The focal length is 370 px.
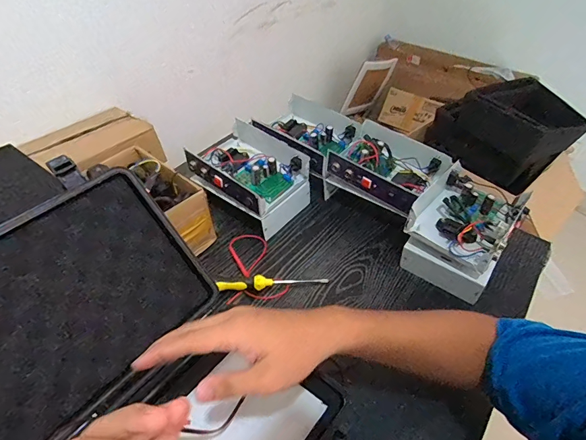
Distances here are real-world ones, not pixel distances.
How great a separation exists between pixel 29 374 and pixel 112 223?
18.1 cm

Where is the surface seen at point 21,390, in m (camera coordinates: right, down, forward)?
(-0.285, 0.180, 0.419)

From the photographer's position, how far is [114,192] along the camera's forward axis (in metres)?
0.48

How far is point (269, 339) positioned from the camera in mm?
333

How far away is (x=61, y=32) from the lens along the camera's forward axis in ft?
4.57

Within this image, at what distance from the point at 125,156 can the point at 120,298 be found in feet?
1.15

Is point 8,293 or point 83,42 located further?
point 83,42

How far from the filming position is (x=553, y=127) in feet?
2.76

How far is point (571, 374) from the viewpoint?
313 mm

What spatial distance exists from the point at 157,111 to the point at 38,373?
141.8 cm

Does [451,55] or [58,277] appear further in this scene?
[451,55]

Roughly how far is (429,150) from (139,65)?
128.1 cm

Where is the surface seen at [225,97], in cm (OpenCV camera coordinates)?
(-29.9, -55.4, 171.9)

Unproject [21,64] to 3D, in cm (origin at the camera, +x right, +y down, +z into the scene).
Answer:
(-95.7, -55.3, 140.8)

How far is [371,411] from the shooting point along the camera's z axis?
511 millimetres

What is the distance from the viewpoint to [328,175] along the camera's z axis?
758mm

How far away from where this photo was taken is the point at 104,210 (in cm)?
47.4

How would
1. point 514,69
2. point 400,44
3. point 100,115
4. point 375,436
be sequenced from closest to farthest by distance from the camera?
1. point 375,436
2. point 100,115
3. point 514,69
4. point 400,44

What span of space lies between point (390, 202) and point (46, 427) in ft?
1.90

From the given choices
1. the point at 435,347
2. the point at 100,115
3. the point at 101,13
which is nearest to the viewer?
the point at 435,347

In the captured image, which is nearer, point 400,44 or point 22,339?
point 22,339

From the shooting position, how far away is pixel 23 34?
53.10 inches

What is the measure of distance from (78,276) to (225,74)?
138.0 centimetres
